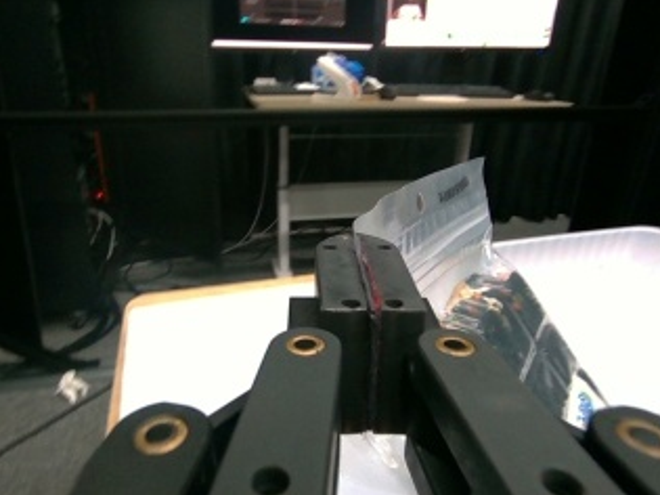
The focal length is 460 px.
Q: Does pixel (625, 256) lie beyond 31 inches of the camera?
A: no
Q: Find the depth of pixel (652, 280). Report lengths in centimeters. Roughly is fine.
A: approximately 45 centimeters
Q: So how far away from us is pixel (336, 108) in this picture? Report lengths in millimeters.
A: approximately 1149 millimeters
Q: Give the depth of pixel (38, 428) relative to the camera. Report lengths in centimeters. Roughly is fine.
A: approximately 108 centimeters
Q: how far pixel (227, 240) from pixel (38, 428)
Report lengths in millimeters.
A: approximately 1175 millimeters
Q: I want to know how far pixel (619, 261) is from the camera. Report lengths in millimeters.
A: approximately 460 millimeters
